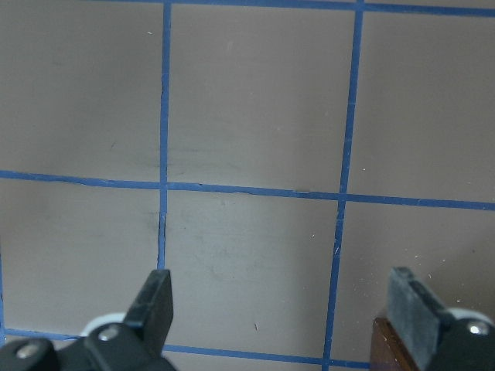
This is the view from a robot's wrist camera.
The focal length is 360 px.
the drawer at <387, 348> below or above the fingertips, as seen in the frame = Below
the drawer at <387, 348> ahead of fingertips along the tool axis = 240 mm
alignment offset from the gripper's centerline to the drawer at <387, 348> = Right by 144 mm / down by 211 mm
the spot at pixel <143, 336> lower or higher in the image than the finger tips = Lower
